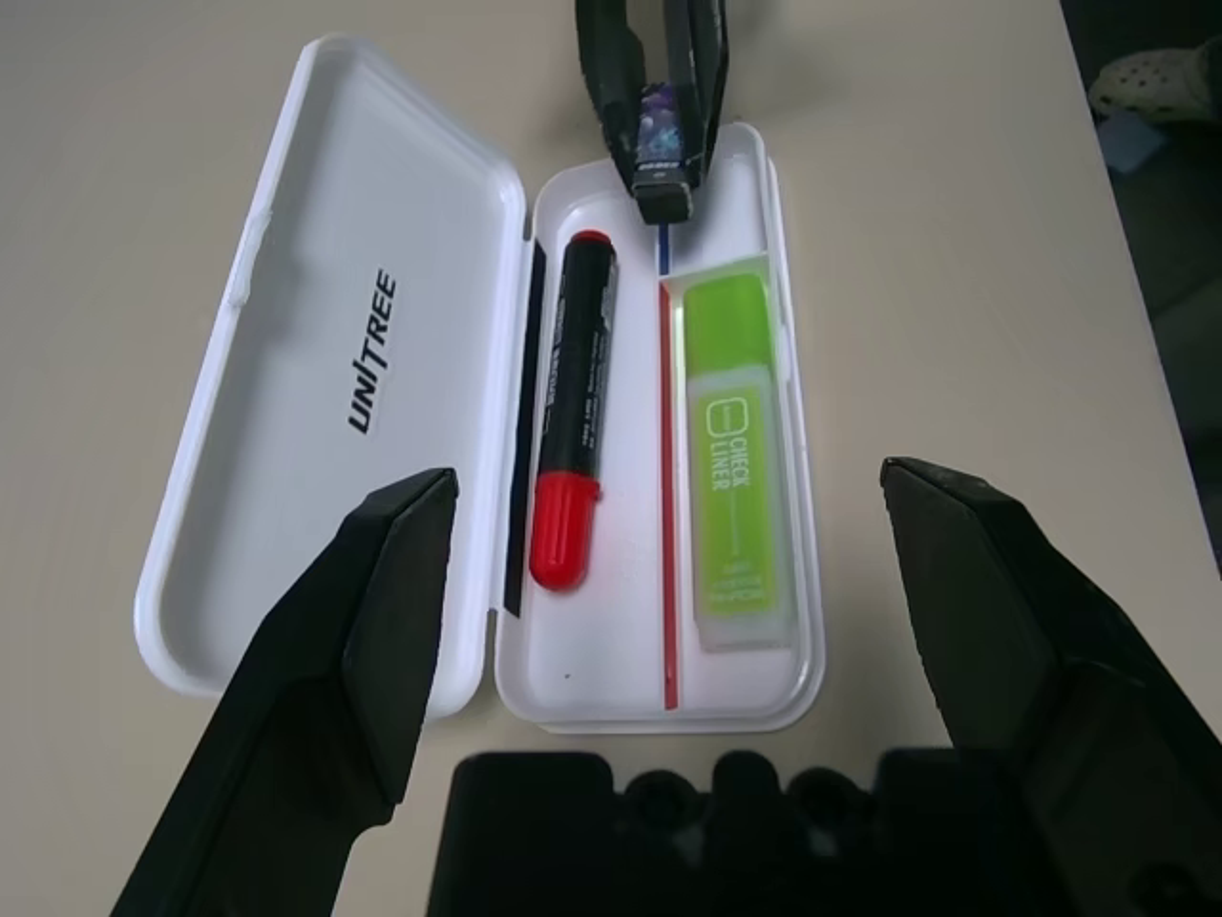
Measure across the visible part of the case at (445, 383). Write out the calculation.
Actual size: about 15.3 cm
Endpoints: (206, 359), (802, 419)
Size in the image = sqrt((802 - 206)^2 + (419 - 359)^2) = 599 px
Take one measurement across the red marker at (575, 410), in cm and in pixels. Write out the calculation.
Actual size: about 1.7 cm
Endpoints: (544, 408), (601, 413)
Size in the image = sqrt((601 - 544)^2 + (413 - 408)^2) = 57 px
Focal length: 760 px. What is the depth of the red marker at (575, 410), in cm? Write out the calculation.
Distance from the camera = focal length * actual size / size in the image = 760 * 1.7 / 57 = 22.7 cm
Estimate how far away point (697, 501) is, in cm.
20.3
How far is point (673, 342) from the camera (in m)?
0.235
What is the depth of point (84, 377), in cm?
35.7
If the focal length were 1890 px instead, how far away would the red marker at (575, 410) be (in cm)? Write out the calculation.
Distance from the camera = focal length * actual size / size in the image = 1890 * 1.7 / 57 = 56.4 cm
